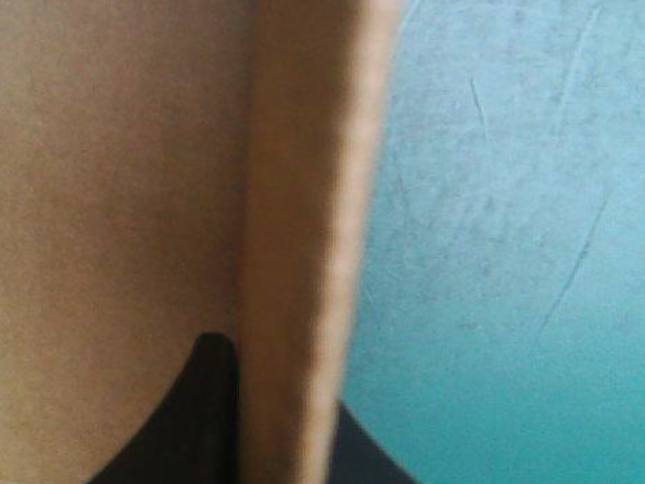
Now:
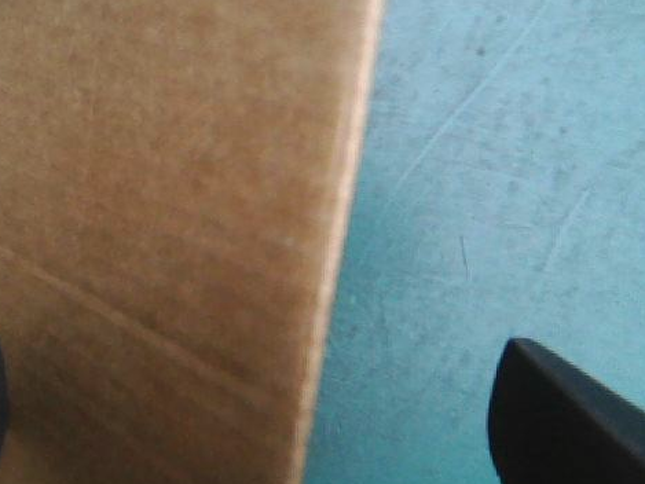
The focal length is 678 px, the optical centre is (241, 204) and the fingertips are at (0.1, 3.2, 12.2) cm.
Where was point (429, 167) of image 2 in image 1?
[428, 10]
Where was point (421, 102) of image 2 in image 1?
out of view
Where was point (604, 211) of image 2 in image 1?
[617, 26]
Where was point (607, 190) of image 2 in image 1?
[618, 4]
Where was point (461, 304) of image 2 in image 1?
[479, 150]
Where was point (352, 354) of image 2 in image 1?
[373, 219]
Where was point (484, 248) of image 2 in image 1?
[497, 87]
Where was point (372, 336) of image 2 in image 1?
[391, 198]
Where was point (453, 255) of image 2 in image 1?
[464, 100]
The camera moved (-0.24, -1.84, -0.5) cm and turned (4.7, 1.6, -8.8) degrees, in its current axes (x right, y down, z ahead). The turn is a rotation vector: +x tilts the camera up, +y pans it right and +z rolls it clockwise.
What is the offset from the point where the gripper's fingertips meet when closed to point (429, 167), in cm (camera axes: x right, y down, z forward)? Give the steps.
Match in image 1: (428, 10)
Lens distortion: small
With the camera's turn undone = (428, 10) rotated by (-4.7, -1.6, 8.8) degrees = (427, 98)
Disparity in y = 98 - 167 = -69 px
Pixels from centre = 98 - 204 = -106 px
Depth = (focal length * move down - pixels from centre * move ahead) / disparity = (678 * (-1.84) - (-106) * (-0.5)) / (-69) = (-1247.52 - 53) / (-69) = -1300.52 / (-69) = 18.8 cm
Right of the camera = (x - centre x) * depth / focal length = (429 - 241) * 18.8 / 678 = 5.2 cm
Down from the camera = (y - centre y) * depth / focal length = (167 - 204) * 18.8 / 678 = -1.0 cm
Offset = (right, down, depth) - fingertips = (5.2, -1.0, 18.8) - (0.1, 3.2, 12.2) = (5.1, -4.2, 6.6) cm
Is that point where the fingertips would close? no
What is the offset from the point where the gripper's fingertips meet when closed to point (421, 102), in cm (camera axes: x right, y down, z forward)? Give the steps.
Match in image 1: out of view, so can't triangulate
Depth ≈ 18.8 cm
Right of the camera = (x - centre x) * depth / focal length = (421 - 241) * 18.8 / 678 = 5.0 cm
Down from the camera = (y - centre y) * depth / focal length = (102 - 204) * 18.8 / 678 = -2.8 cm
Offset = (right, down, depth) - fingertips = (5.0, -2.8, 18.8) - (0.1, 3.2, 12.2) = (4.9, -6.0, 6.6) cm
Is that point where the fingertips would close? no
